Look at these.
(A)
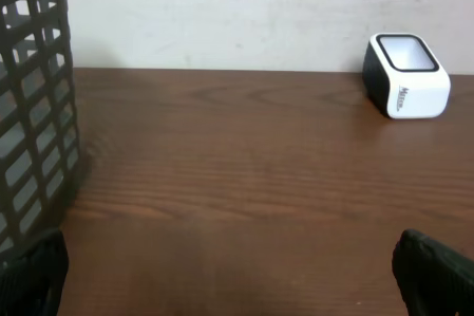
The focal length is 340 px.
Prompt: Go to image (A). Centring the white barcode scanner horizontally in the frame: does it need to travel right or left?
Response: left

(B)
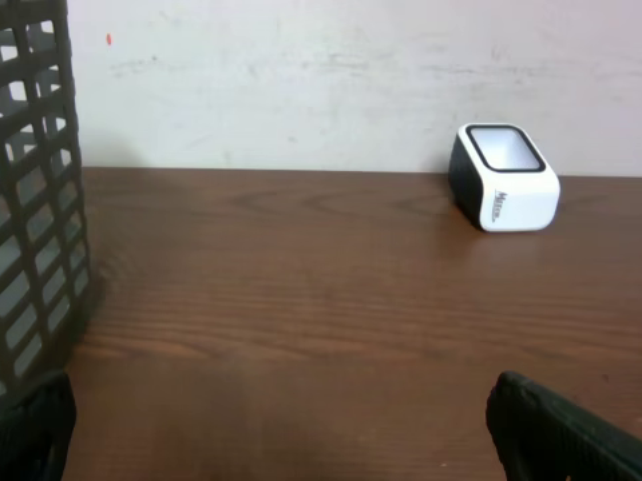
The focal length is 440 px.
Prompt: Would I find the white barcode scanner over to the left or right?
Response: right

